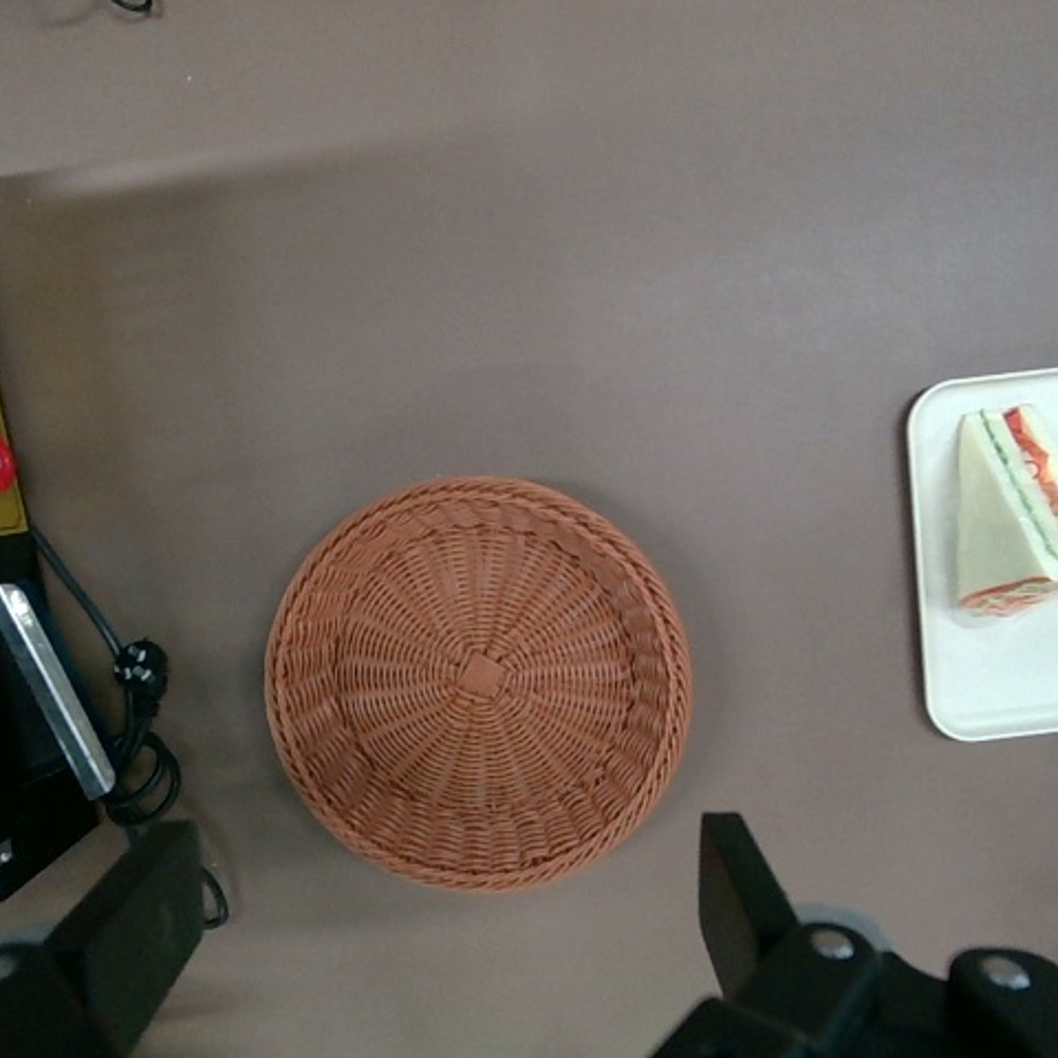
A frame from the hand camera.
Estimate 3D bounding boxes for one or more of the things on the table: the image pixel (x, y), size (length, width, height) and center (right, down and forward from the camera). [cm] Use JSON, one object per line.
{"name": "round wicker basket", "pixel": [474, 684], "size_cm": [28.3, 28.1, 5.6], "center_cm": [-3.6, 10.9, 61.2]}

